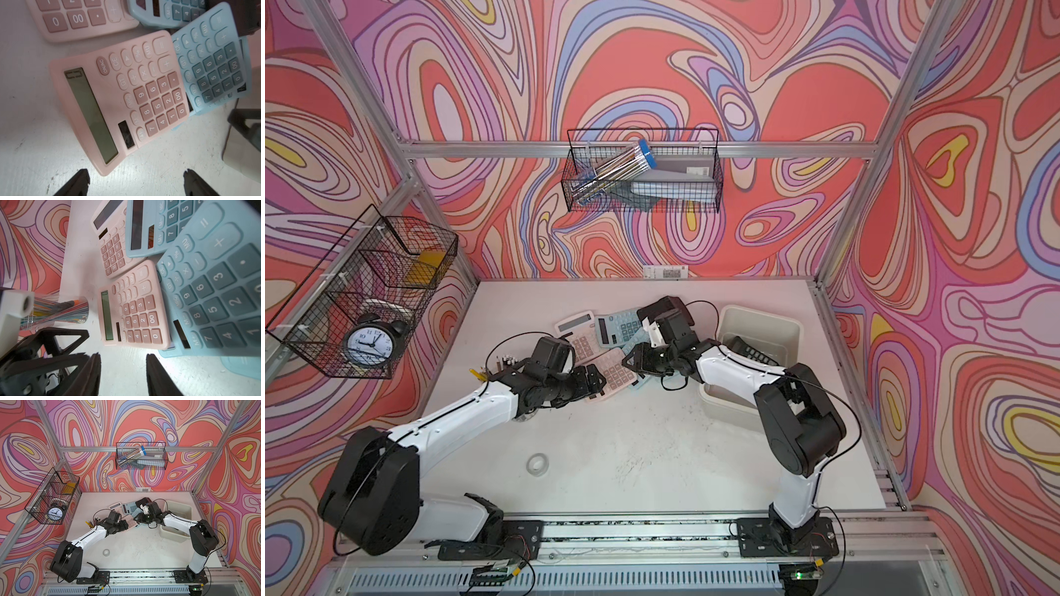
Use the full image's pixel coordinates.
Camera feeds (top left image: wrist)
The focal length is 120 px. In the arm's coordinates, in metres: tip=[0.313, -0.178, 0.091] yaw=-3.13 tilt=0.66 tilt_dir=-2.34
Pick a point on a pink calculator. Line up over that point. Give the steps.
Pink calculator: pixel (120, 102)
Where the gripper would land: (114, 155)
Gap right in the picture ~ 0.007 m
Gap up in the picture ~ 0.056 m
Picture right, in the arm's axes = (cos(yaw), sin(yaw)) = (cos(-3.13), sin(-3.13)) = (-1.000, -0.012)
Picture up, in the arm's axes = (-sin(yaw), cos(yaw)) = (0.012, -1.000)
Move = gap right * picture right + gap up * picture up = 0.007 * (-1.000, -0.012) + 0.056 * (0.012, -1.000) = (-0.006, -0.056) m
Target = tip + move = (0.313, -0.178) + (-0.006, -0.056) = (0.307, -0.234) m
Distance to move = sqrt((-0.006)**2 + (-0.056)**2) = 0.056 m
Lined up before moving (within 0.02 m)? 0.056 >= 0.02, so no
